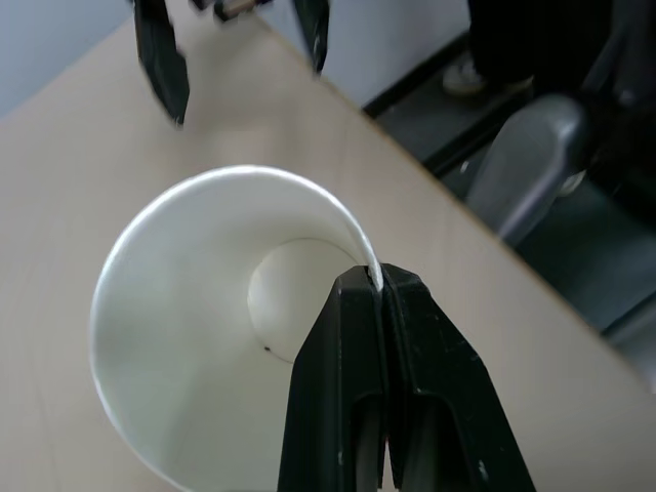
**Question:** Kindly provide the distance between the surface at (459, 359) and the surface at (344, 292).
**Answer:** Approximately 23 mm.

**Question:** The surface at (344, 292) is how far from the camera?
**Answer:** Estimated at 74 mm.

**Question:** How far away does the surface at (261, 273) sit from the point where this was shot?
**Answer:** I'd estimate 153 mm.

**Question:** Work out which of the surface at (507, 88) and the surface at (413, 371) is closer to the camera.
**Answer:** The closer one is the surface at (413, 371).

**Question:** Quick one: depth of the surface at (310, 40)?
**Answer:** I'd estimate 209 mm.

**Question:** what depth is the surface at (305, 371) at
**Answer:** I'd say 64 mm.

